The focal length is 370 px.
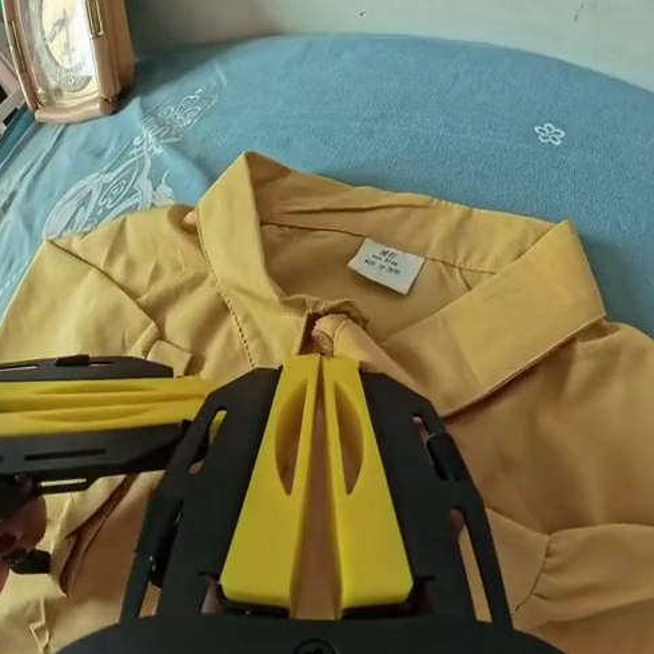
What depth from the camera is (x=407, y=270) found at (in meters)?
0.230

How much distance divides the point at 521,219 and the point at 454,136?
10.0cm

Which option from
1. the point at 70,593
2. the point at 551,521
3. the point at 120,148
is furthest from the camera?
the point at 120,148

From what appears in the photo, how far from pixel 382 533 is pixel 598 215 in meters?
0.259

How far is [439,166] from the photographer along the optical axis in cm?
26.5

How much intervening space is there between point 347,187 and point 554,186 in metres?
0.152

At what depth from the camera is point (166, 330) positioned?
0.256 metres

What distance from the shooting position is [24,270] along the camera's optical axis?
0.391 m

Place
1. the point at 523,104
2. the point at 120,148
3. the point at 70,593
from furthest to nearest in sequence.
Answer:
the point at 120,148
the point at 523,104
the point at 70,593

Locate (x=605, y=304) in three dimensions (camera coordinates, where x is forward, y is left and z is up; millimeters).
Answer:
(190, -168, 18)

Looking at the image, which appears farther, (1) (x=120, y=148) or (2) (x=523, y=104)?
(1) (x=120, y=148)

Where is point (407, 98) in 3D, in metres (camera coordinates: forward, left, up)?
(0.310, -0.075, 0.213)

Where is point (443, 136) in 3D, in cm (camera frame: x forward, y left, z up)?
(27.7, -9.4, 15.5)

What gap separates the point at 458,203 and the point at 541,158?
0.083 m

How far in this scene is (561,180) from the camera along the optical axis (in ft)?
0.761

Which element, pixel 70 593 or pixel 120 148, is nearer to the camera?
pixel 70 593

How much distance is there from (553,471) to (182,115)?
51.3 cm

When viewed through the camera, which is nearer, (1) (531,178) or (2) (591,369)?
(2) (591,369)

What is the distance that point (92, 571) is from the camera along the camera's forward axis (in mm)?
188

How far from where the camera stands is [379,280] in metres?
0.230

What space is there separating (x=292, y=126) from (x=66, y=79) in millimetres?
585

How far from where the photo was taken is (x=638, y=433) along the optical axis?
147 millimetres

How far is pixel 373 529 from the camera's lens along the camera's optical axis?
0.217 ft
